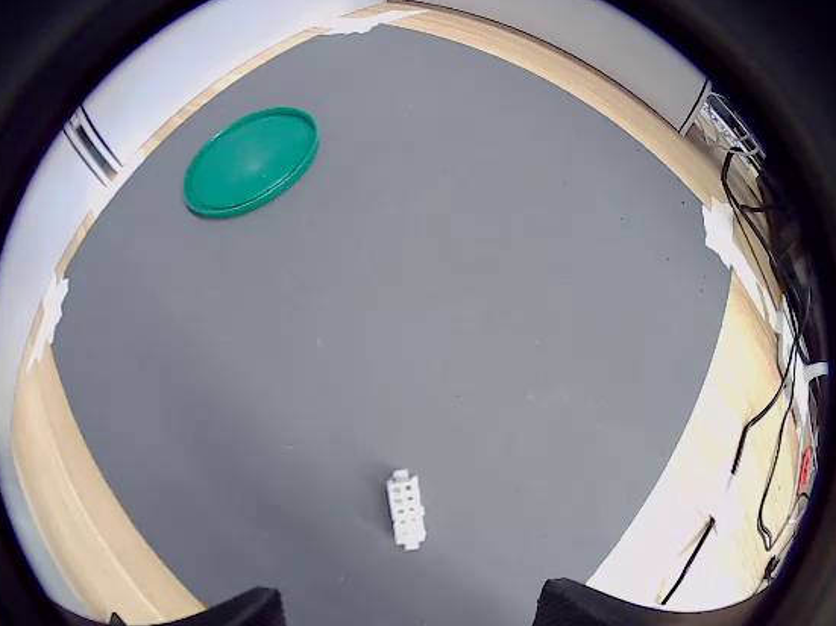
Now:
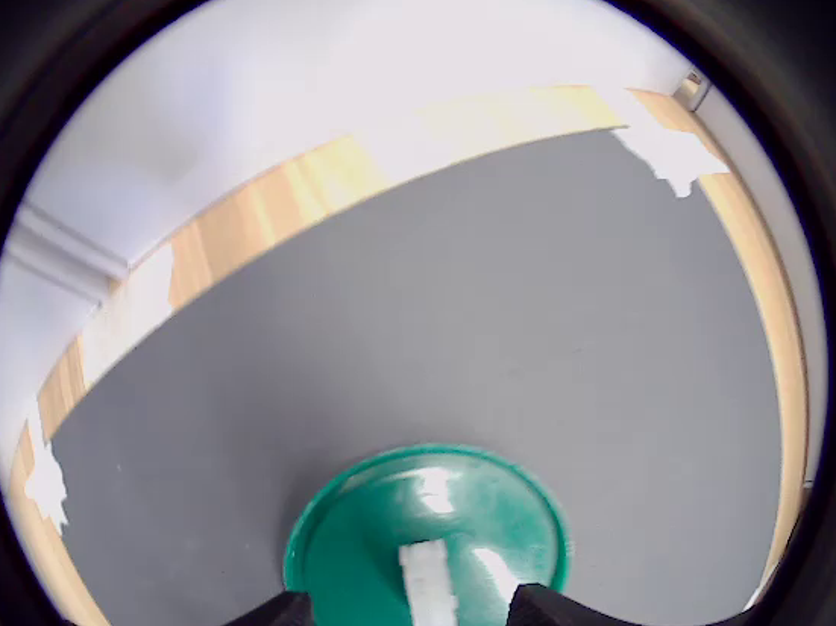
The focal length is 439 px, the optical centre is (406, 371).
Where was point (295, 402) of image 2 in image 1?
[190, 144]
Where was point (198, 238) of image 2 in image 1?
[152, 137]
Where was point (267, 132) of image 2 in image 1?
[176, 92]
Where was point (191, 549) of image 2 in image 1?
[140, 226]
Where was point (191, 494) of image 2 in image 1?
[145, 201]
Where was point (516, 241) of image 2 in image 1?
[268, 75]
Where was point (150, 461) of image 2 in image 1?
[128, 207]
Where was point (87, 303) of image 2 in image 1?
[99, 186]
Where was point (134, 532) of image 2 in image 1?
[109, 253]
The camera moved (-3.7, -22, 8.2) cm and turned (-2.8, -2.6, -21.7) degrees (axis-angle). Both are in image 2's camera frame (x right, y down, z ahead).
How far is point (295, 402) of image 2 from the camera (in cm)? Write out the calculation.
Same point in image 1: (190, 144)
Lens distortion: too large to triangulate
Depth ≈ 12.3 cm
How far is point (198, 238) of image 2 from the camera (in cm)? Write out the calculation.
Same point in image 1: (152, 137)
Lens distortion: too large to triangulate
Depth ≈ 13.0 cm
